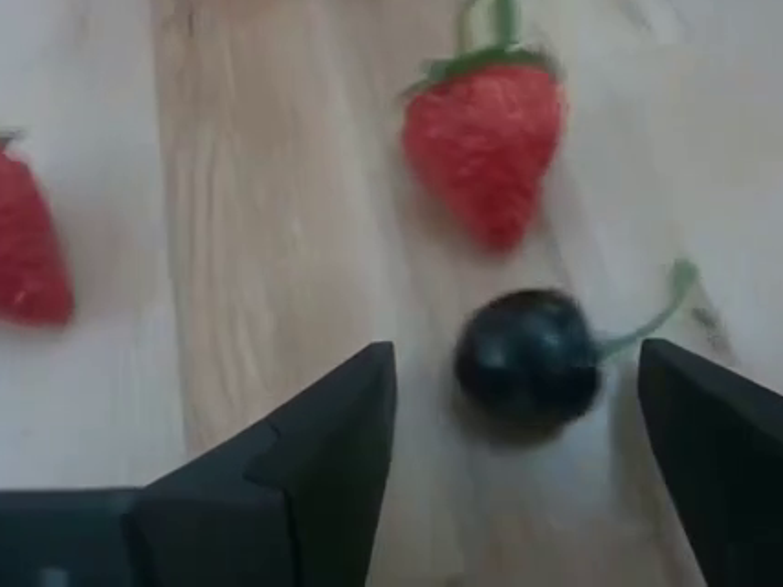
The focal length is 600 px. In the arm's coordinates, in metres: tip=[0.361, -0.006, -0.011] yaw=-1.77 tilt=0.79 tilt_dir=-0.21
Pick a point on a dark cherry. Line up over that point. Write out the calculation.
Dark cherry: pixel (525, 364)
Where the gripper would land: (520, 360)
Gap right in the image ≈ 0.000 m
Gap up in the image ≈ -0.004 m
Image right, in the arm's axes = (cos(yaw), sin(yaw)) = (cos(-1.77), sin(-1.77)) = (-0.198, -0.980)
Image up, in the arm's axes = (-sin(yaw), cos(yaw)) = (0.980, -0.198)
Move = gap right × image right + gap up × image up = 0.000 × (-0.198, -0.980) + (-0.004) × (0.980, -0.198) = (-0.004, 0.001) m
Target = tip + move = (0.361, -0.006) + (-0.004, 0.001) = (0.357, -0.005) m
Length of the move = √((-0.004)² + 0.001²) = 0.004 m
Lined up to begin with (within 0.02 m)? 0.004 < 0.02, so yes
